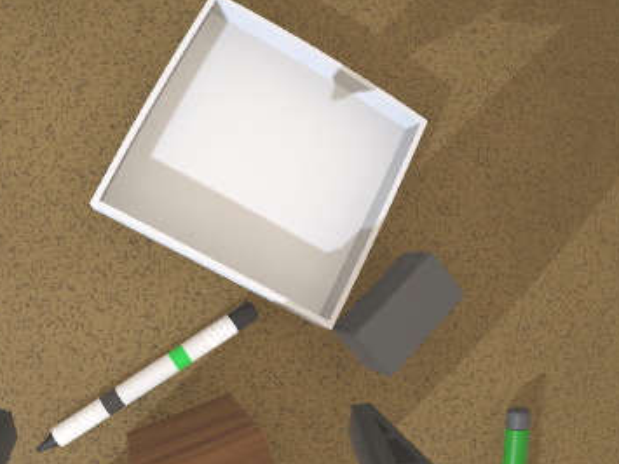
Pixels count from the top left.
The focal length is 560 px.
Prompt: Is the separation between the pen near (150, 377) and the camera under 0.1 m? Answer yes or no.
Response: No

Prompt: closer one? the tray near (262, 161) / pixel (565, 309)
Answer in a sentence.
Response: Of the tray near (262, 161) and pixel (565, 309), the one in front from the camera's view is the tray near (262, 161).

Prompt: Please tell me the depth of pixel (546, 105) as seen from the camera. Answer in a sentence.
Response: In camera coordinates, pixel (546, 105) has a depth of 0.333 m.

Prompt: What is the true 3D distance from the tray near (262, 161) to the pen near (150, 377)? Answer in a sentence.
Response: In the real scene, the tray near (262, 161) and the pen near (150, 377) are separated by 0.113 m, point to point.

